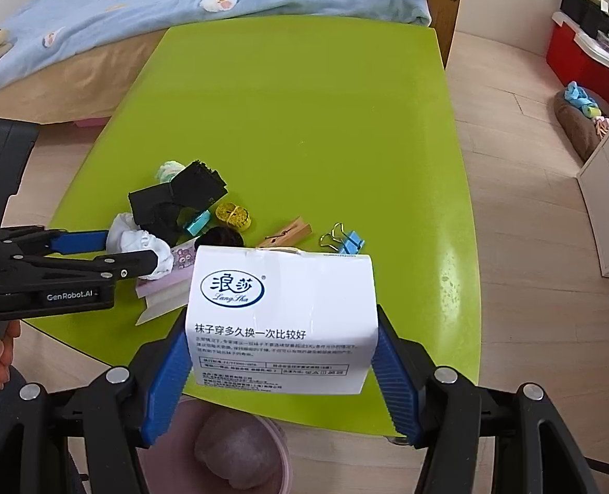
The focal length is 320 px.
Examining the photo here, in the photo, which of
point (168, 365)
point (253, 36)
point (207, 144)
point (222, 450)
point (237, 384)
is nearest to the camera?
point (168, 365)

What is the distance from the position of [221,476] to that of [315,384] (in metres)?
0.519

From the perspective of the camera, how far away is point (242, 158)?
0.306 meters

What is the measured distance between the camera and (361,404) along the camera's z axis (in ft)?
0.658

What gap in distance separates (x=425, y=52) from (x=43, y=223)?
110.8 cm

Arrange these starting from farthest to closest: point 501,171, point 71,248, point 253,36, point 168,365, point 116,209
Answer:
point 501,171 > point 253,36 > point 116,209 > point 71,248 > point 168,365

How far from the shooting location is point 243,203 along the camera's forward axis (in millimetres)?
281

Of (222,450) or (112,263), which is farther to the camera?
(222,450)

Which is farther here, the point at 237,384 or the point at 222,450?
the point at 222,450

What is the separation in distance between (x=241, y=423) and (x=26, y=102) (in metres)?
1.165

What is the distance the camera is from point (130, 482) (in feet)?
0.130

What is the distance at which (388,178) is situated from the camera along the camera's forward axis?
0.949ft

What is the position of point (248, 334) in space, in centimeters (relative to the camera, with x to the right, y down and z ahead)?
(-1.8, 2.8, 9.9)

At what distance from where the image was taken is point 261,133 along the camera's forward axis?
32.1 centimetres

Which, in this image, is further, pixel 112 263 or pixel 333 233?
pixel 333 233

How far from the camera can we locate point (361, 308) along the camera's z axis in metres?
0.107

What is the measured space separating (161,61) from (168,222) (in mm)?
362

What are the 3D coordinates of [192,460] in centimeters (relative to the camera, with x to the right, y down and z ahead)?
(-18.8, 38.3, 44.8)

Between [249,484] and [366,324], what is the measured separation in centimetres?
53.6

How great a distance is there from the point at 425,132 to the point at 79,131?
4.019ft

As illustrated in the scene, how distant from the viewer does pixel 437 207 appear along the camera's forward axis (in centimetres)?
27.5

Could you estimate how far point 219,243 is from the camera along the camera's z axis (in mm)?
242

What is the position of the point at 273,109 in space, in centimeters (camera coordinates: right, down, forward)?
(-3.3, -15.6, 33.9)
